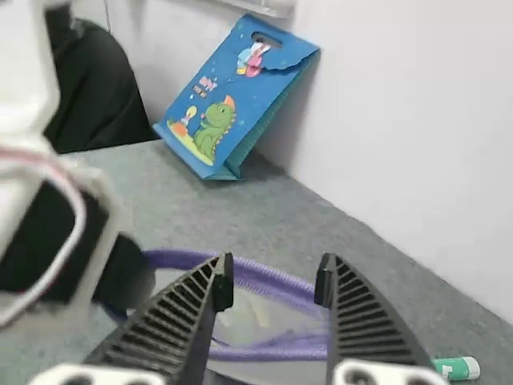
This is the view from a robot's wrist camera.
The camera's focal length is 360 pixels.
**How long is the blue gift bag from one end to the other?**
25.9 cm

